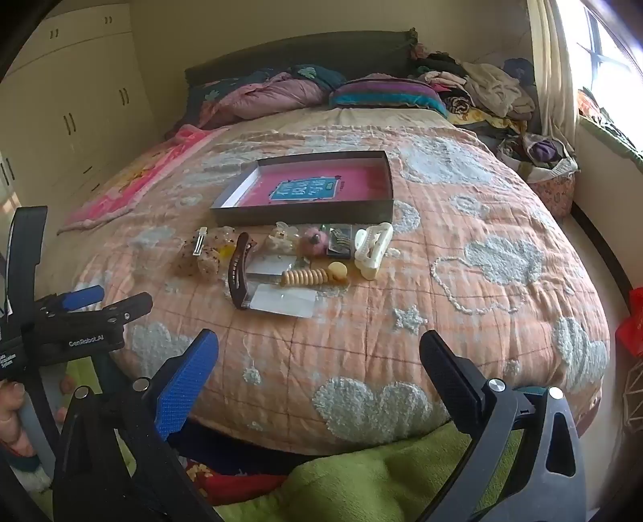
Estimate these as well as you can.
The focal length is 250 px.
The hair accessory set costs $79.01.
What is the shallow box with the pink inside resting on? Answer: It is resting on the bed, on top of the patterned bedspread.
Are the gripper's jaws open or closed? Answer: The gripper's jaws are open.
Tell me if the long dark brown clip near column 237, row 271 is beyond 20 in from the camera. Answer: No
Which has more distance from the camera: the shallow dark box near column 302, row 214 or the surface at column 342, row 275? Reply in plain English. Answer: It would be the shallow dark box near column 302, row 214.
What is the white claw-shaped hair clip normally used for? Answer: It is normally used for holding hair in place.
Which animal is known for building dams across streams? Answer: The beaver
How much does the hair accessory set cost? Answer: $79.01
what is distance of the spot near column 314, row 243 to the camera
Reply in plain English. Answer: Maybe 12.2 in.
